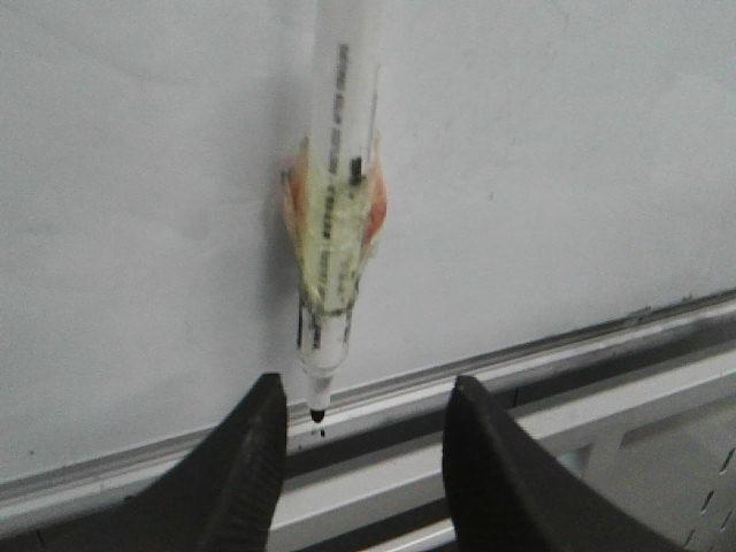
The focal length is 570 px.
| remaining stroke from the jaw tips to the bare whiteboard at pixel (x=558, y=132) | 3.6 in |
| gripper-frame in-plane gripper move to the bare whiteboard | 2.5 in right, 1.7 in up |
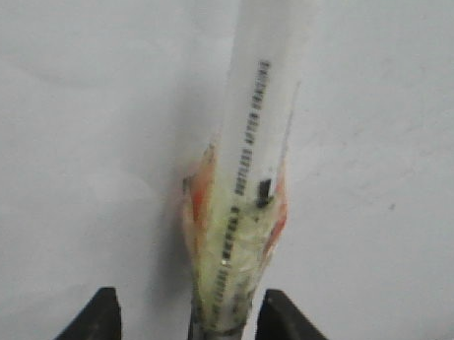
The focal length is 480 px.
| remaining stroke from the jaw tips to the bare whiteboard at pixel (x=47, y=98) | 0.8 in |
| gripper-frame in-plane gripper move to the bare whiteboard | 1.3 in left, 2.0 in up |
